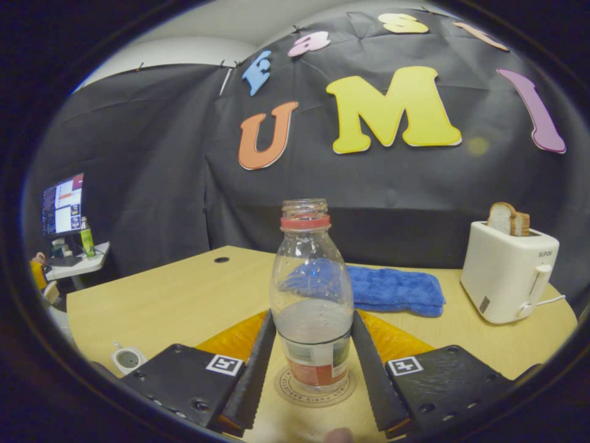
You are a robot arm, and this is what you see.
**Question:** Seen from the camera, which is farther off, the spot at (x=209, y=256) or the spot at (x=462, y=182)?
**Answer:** spot at (x=209, y=256)

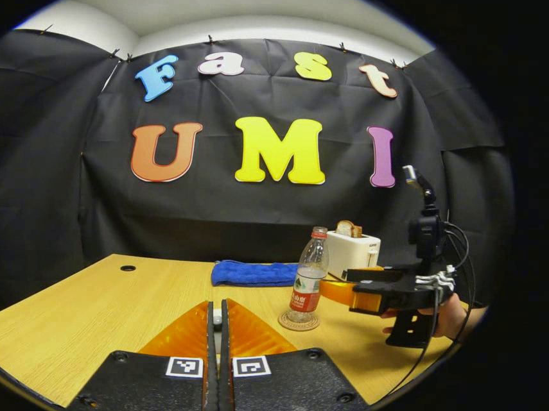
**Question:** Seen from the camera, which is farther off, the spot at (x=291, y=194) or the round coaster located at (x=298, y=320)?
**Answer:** spot at (x=291, y=194)

